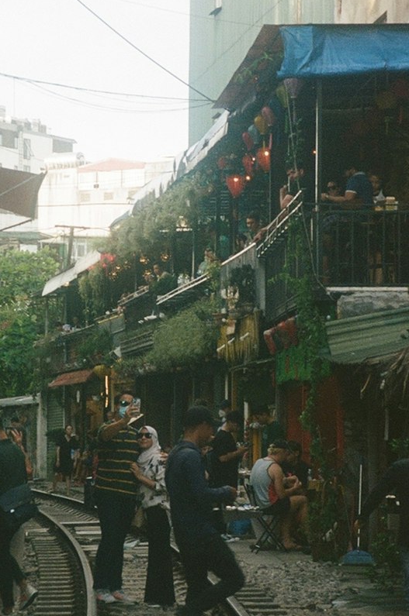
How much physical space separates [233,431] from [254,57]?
214 inches

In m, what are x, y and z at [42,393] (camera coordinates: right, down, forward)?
(-6.58, 3.46, 56.87)

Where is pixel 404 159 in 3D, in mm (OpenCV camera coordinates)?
(3072, -2287, 21891)

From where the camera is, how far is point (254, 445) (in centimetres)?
2687

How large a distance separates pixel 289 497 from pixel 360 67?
5.81 metres

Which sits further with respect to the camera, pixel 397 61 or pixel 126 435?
pixel 397 61

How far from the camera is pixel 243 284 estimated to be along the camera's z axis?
24687mm

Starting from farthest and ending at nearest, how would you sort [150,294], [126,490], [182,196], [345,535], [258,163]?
1. [150,294]
2. [182,196]
3. [258,163]
4. [345,535]
5. [126,490]

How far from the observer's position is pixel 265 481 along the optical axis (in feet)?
62.2

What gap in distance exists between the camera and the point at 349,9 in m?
27.1

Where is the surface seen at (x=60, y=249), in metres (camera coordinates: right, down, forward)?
(-6.74, -2.73, 65.98)

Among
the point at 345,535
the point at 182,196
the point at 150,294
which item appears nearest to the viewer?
the point at 345,535

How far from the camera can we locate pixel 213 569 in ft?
35.1

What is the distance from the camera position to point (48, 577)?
55.4 ft

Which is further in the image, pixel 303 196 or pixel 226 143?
pixel 226 143

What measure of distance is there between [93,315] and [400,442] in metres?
31.5

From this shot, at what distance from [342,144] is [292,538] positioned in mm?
6233

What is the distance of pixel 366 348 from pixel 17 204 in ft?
27.9

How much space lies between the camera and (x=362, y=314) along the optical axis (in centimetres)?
1908

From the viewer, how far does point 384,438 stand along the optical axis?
1859 centimetres

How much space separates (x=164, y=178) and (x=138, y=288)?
6.88 meters

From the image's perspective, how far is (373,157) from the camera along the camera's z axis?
21806mm
